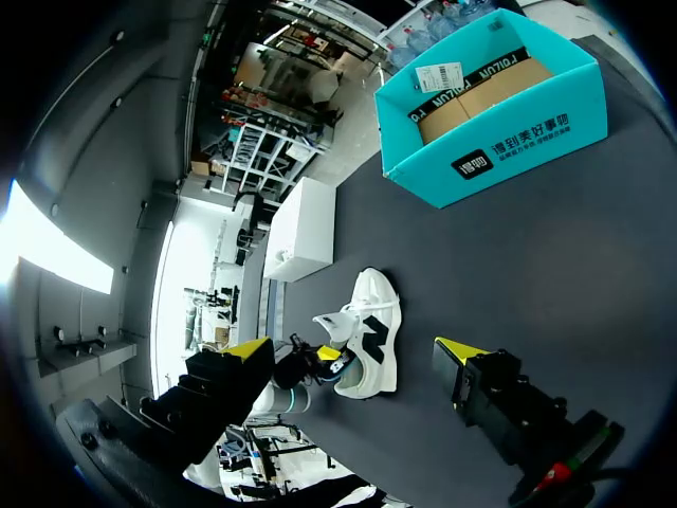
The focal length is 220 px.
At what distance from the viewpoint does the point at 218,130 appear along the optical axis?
249.8cm

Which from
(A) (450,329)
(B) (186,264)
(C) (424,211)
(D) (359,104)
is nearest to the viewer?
(A) (450,329)

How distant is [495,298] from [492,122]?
260mm

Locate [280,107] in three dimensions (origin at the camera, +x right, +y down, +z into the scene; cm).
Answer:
(-114.9, -238.8, 272.8)

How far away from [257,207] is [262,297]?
8.070 feet

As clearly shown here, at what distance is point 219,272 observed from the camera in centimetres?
351.8

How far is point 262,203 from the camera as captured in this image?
3.504m

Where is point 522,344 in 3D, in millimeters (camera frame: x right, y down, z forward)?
(247, 124, 242)

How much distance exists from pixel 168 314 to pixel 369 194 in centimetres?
453.0

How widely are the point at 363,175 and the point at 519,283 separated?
1.871 feet

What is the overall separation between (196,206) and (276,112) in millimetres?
2693

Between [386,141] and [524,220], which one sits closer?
[524,220]

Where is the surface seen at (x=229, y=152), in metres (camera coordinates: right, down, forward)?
(-2.199, -1.885, 3.112)

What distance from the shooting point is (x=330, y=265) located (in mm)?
743

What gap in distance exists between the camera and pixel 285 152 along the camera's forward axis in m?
3.789

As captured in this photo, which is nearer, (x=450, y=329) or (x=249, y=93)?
(x=450, y=329)

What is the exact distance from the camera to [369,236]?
598mm

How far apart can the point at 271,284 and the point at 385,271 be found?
1066mm

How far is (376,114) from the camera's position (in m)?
2.276

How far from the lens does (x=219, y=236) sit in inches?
142.68

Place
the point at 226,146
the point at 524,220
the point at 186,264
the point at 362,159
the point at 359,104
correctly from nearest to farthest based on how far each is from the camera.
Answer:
the point at 524,220, the point at 362,159, the point at 359,104, the point at 226,146, the point at 186,264

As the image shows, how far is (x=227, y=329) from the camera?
3556 millimetres

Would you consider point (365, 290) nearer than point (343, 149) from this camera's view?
Yes
